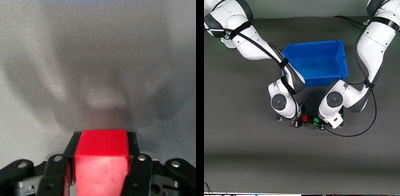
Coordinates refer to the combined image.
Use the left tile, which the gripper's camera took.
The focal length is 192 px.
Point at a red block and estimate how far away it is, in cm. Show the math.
Pixel: (100, 162)
Edge pixels: (73, 163), (129, 163)
Size in the image = 129 - 73 = 56 px
Actual size ~ 3.5 cm
Distance = focal length * actual size / size in the image = 192 * 3.5 / 56 = 12.0 cm
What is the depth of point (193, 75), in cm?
14.1
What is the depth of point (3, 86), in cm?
13.5
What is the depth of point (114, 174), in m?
0.119
